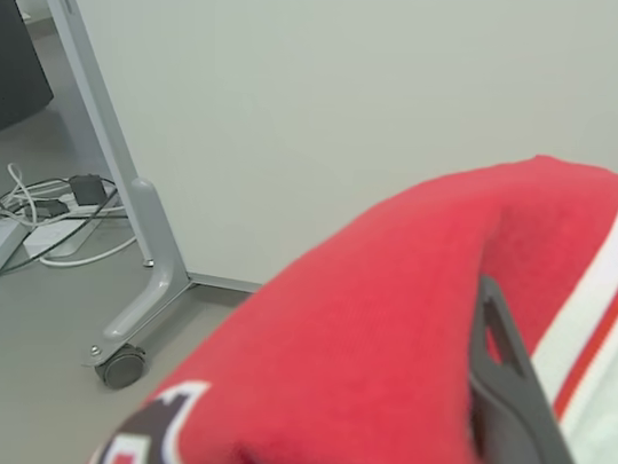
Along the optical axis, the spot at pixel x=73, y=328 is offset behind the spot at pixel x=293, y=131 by 308 mm.
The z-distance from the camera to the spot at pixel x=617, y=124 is 510 mm.
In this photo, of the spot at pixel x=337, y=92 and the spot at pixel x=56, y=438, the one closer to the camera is the spot at pixel x=337, y=92.
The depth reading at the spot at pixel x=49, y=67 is 2267 mm.
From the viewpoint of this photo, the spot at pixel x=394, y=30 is 581 mm away.
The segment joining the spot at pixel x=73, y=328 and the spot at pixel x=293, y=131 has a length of 548 mm.
